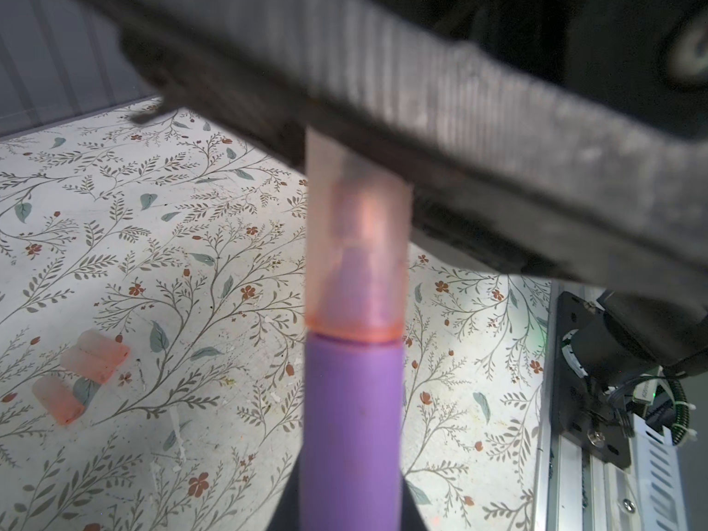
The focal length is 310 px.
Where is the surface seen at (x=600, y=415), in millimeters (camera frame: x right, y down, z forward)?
(245, 140, 318)

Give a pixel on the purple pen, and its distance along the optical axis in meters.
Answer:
(350, 433), 0.049 meters

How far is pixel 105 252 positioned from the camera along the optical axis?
319 millimetres

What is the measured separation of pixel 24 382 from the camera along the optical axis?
0.231 m

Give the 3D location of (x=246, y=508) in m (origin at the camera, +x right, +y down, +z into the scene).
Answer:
(-0.076, 0.160, 0.217)

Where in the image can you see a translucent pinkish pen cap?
(356,255)

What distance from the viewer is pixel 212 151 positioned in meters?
0.472

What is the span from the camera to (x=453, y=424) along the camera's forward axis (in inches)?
11.48

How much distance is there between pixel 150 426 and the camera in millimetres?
234

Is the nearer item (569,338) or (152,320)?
(152,320)

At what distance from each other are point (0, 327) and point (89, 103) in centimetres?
40.2

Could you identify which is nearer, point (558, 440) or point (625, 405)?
point (558, 440)

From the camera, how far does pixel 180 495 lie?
212 mm

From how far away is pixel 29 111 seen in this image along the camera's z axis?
16.88 inches

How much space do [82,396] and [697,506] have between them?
1.776ft

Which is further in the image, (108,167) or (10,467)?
(108,167)

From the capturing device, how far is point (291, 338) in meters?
0.307

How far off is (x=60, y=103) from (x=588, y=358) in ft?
2.545

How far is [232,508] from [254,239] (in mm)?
253
